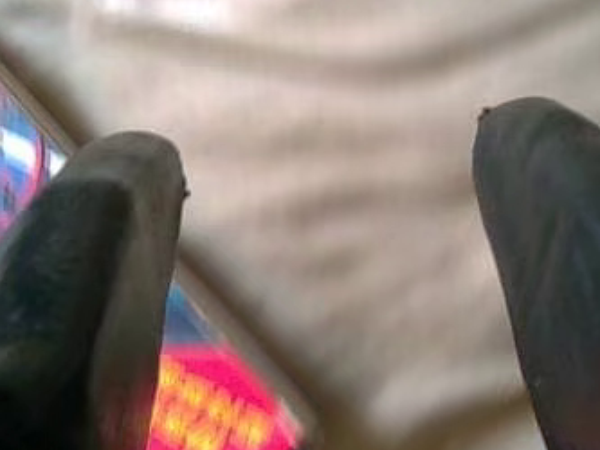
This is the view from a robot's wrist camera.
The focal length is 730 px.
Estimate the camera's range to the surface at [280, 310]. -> It's 16.4 centimeters away.
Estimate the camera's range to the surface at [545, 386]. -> It's 7.7 centimeters away.
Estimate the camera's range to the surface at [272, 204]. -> It's 16.6 centimeters away.
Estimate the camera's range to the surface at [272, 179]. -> It's 16.6 centimeters away.
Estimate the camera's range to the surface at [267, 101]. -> It's 16.8 centimeters away.
